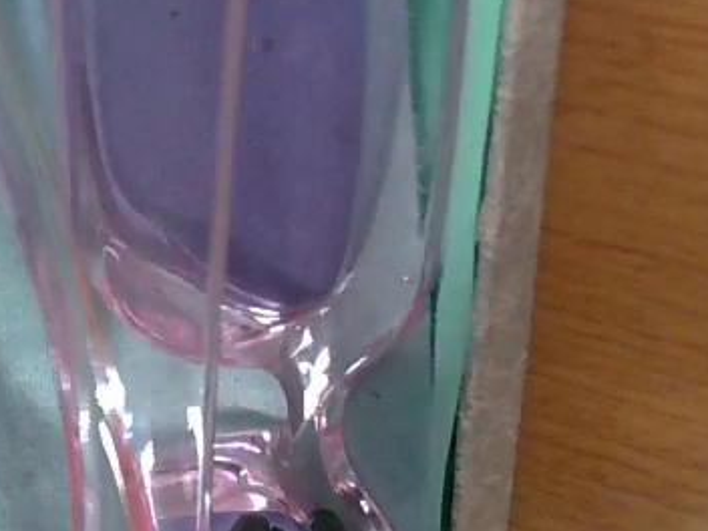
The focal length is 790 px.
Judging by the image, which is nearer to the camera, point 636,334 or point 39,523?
point 636,334

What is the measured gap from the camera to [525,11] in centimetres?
7.3

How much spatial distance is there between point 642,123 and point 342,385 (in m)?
0.040

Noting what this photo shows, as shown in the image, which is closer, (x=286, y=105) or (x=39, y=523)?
(x=286, y=105)

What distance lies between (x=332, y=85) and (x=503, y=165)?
0.061 feet

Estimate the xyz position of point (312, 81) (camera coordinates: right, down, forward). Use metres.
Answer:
(-0.004, -0.018, 0.079)

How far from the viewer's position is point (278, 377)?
90 mm

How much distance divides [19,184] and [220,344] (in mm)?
31

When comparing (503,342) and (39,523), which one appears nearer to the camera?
(503,342)

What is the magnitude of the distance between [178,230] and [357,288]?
2.2cm

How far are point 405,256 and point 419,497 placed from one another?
0.093 feet

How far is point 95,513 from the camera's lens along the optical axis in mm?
104

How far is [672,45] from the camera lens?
7.2 centimetres

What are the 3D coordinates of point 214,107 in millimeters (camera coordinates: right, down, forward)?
(-15, -17, 83)

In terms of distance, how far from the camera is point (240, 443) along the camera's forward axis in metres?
0.094

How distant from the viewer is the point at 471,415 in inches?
3.37

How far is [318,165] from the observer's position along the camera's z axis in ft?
0.267

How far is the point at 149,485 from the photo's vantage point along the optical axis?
0.100 metres

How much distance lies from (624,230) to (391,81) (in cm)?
2.7

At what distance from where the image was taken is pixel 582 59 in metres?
0.075

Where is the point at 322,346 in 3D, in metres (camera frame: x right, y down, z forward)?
(-0.004, 0.009, 0.087)
